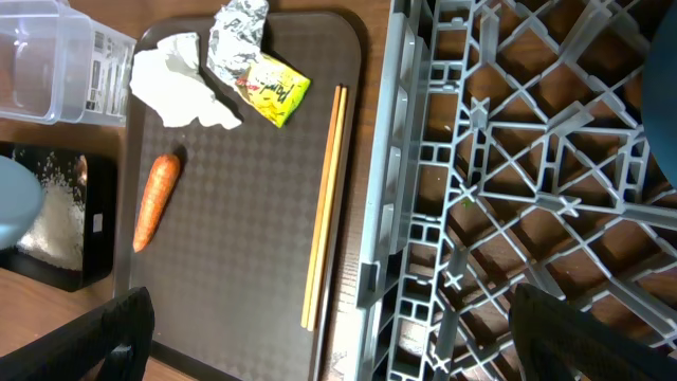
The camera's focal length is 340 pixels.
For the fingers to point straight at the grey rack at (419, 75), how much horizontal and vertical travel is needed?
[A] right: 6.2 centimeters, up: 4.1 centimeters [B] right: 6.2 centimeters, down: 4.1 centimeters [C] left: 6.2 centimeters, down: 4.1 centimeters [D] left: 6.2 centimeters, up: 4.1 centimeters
[A] right: 6.2 centimeters, up: 4.1 centimeters
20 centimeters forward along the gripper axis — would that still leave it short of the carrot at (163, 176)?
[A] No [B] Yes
[B] Yes
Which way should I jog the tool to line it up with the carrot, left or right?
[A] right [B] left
[B] left
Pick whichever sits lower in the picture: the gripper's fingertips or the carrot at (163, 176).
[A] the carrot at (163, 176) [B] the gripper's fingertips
[B] the gripper's fingertips
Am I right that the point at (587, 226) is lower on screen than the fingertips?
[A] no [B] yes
[A] no
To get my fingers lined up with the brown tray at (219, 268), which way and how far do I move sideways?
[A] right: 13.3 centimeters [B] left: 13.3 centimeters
[B] left: 13.3 centimeters
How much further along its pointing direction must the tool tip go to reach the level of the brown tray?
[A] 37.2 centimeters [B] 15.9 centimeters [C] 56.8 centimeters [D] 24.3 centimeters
[D] 24.3 centimeters
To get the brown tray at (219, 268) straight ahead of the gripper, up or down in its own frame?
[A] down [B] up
[A] down
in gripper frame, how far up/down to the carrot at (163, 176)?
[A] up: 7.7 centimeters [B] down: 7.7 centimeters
[B] down: 7.7 centimeters
